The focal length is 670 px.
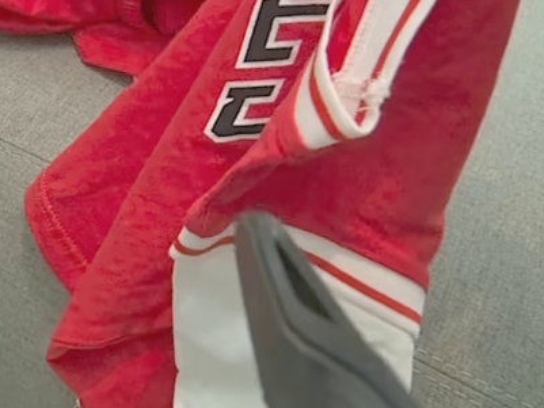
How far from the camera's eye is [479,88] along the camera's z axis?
24.5 centimetres

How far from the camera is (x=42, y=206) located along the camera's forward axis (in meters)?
0.30

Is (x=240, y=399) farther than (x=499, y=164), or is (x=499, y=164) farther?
(x=499, y=164)

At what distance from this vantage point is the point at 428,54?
0.24m

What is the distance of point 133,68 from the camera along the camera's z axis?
14.32 inches

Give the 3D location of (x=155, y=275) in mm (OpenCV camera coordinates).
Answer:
(-47, 29, 270)

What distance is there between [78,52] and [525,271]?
0.26 meters

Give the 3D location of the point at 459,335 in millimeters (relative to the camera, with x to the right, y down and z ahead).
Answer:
(78, 57, 317)

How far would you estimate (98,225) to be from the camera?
30.3cm

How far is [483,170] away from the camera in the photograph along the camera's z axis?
1.282 ft

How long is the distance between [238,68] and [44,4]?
0.17 metres

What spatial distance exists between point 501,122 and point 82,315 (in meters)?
0.28

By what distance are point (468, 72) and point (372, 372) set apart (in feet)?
0.59

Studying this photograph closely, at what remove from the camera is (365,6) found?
7.53 inches

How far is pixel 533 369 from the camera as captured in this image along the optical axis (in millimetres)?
318

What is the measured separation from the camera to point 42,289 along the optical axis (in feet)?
1.07

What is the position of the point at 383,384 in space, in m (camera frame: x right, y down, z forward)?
(0.012, 0.020, 0.081)

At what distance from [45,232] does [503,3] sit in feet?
0.68

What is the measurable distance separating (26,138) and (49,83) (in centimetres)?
4.1
